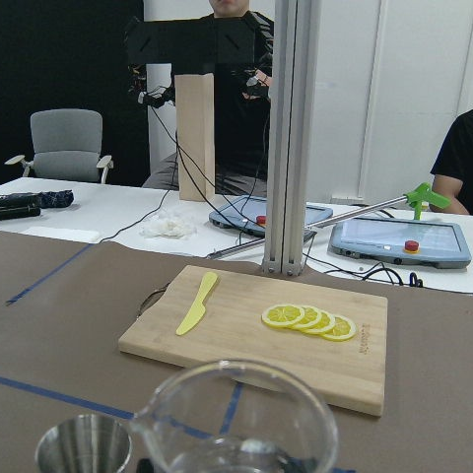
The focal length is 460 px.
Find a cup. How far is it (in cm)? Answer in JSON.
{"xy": [89, 442], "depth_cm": 25.4}
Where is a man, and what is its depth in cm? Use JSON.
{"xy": [470, 167], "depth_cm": 154.2}
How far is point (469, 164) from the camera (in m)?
1.543
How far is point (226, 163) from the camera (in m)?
1.705
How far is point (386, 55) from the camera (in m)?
2.270
